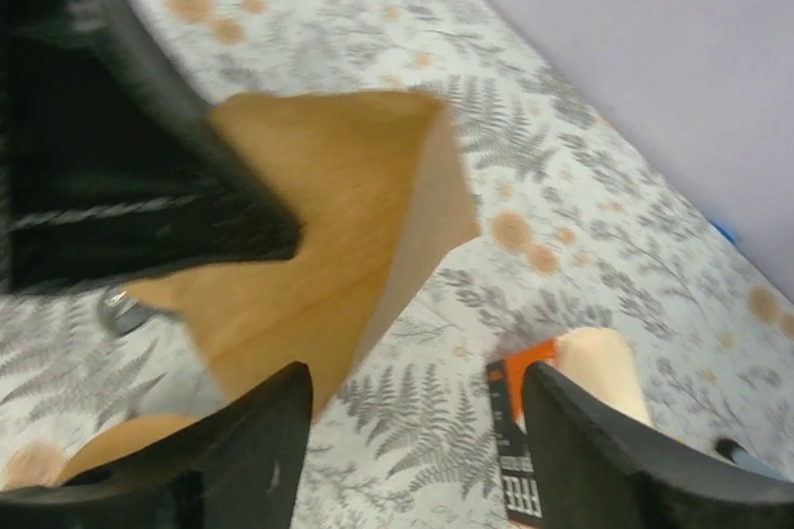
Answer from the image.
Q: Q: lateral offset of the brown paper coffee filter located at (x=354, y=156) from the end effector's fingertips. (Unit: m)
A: Looks like 0.017 meters to the left.
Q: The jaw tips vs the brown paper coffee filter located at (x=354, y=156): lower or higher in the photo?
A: The jaw tips are lower in the photo.
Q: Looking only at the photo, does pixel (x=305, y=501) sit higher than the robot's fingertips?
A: No.
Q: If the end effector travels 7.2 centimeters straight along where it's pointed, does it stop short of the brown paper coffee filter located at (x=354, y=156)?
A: no
